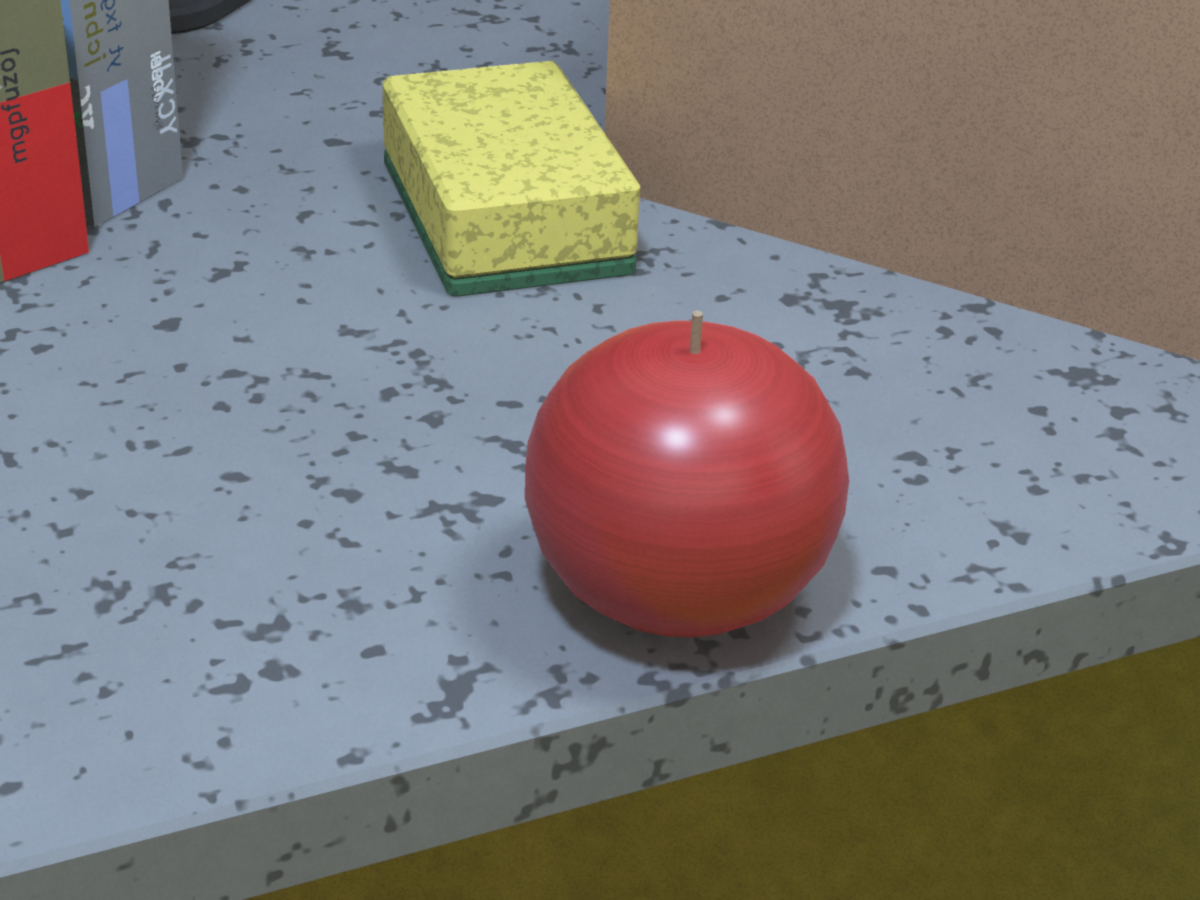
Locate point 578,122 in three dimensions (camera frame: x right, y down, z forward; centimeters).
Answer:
(-0.7, -10.4, 68.7)

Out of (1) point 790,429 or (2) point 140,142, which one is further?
(2) point 140,142

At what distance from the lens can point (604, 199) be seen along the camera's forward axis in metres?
0.653

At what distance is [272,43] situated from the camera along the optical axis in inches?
31.68

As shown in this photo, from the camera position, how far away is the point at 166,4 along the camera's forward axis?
67.8 centimetres

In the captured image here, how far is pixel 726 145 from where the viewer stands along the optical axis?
2.256 feet

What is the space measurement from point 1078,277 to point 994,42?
76mm

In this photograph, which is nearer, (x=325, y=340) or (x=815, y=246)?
(x=325, y=340)

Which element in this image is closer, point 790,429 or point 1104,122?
point 790,429

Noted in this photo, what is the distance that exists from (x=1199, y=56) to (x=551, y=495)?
23.4 centimetres

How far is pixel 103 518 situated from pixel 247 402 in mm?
63

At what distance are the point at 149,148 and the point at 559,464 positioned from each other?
0.848ft

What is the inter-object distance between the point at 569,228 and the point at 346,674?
19.3cm

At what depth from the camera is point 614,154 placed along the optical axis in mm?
669

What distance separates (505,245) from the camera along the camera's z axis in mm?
652

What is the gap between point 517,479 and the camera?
58.0 centimetres

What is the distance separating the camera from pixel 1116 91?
614mm

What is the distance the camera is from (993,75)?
2.068ft

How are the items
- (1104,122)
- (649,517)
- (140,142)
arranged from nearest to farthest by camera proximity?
(649,517) < (1104,122) < (140,142)

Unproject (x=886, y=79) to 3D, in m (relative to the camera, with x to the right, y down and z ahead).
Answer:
(0.086, -0.111, 0.648)

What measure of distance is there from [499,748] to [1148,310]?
0.856ft

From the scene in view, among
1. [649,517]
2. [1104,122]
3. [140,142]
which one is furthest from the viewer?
[140,142]

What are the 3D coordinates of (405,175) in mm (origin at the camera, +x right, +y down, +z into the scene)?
(-62, -88, 694)
